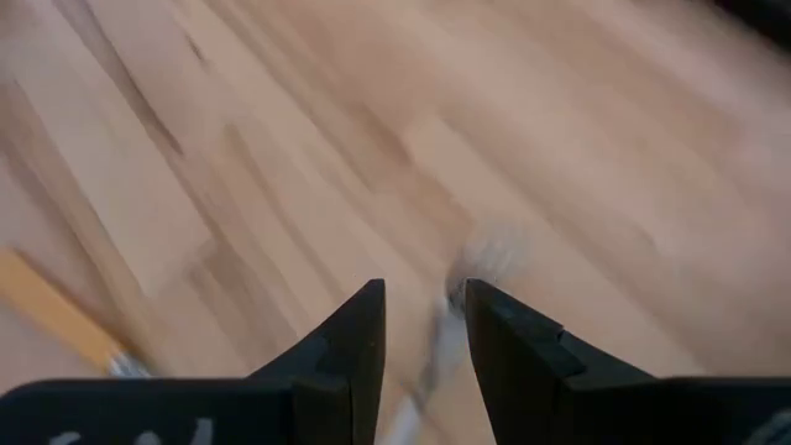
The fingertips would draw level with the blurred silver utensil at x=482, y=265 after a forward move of 0.060 metres.
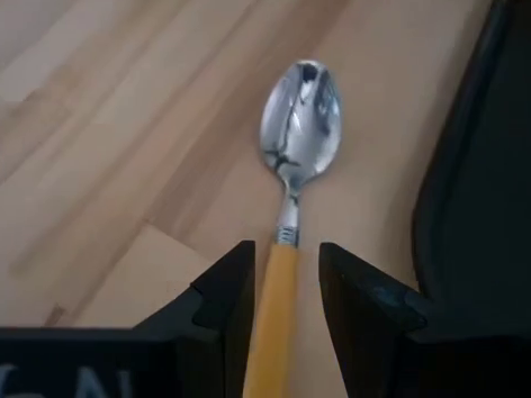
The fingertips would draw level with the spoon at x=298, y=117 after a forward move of 0.088 metres.
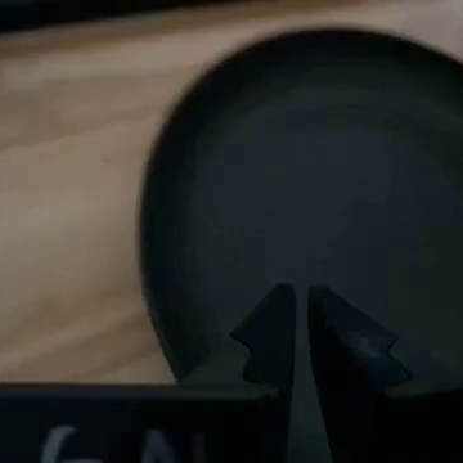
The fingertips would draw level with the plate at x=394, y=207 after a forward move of 0.124 metres.
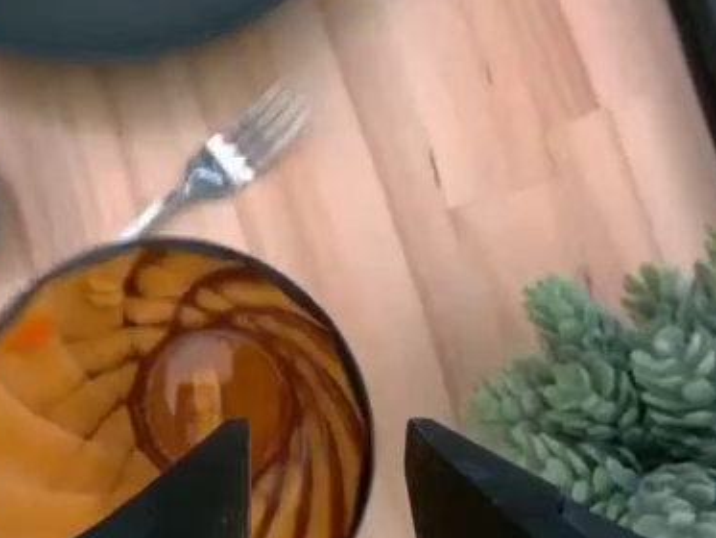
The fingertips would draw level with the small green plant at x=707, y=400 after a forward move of 0.022 metres.
